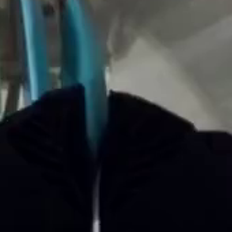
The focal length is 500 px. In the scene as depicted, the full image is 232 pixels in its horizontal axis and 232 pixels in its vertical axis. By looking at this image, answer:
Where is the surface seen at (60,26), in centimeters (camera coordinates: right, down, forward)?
(-3.6, -5.8, 31.8)

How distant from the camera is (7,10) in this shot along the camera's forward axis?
31.0 centimetres

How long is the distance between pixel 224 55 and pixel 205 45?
0.63 inches

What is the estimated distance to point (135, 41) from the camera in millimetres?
338

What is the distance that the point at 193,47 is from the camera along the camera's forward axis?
34.5 centimetres

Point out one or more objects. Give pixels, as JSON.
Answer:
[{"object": "teal plate", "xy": [81, 59]}]

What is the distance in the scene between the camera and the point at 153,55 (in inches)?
13.57

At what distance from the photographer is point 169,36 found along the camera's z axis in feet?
1.111

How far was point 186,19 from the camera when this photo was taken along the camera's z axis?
0.334m

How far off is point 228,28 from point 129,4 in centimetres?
7.1

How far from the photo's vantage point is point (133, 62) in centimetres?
34.6

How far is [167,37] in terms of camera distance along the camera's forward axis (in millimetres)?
339

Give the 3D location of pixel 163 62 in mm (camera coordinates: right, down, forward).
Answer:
(33, -38, 349)
